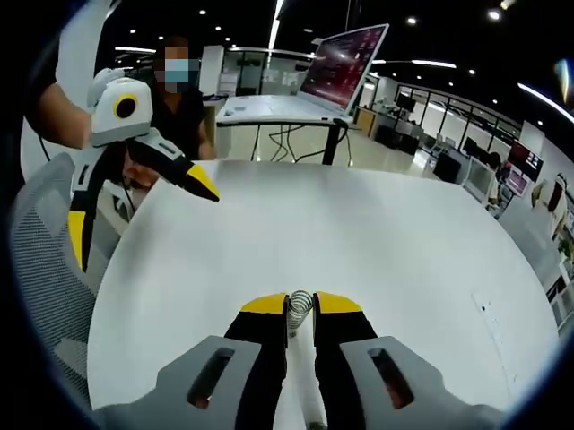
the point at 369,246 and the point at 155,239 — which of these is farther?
the point at 369,246

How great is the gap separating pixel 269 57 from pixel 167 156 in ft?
19.560

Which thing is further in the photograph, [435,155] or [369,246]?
[435,155]

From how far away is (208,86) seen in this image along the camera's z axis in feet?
13.767

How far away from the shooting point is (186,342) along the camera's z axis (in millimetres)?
131

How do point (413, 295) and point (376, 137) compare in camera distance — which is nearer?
point (413, 295)

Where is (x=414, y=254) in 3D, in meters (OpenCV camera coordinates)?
(0.210, 0.075, 0.281)

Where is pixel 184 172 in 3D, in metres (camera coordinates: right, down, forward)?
(-0.118, -0.043, 0.175)

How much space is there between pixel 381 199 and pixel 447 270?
0.744 feet

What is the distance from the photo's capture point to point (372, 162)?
10.220 ft

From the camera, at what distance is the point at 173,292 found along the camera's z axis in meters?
0.171

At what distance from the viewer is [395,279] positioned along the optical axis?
0.235m

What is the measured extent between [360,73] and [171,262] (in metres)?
0.447

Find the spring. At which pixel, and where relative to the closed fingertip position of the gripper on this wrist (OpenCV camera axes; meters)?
(300, 300), offset (-0.001, -0.002, -0.006)

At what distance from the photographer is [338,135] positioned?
55.9cm

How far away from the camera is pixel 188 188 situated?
0.183 m

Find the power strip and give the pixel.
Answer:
[491, 322]

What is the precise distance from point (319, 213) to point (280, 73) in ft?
19.122

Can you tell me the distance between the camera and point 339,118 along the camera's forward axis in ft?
1.062
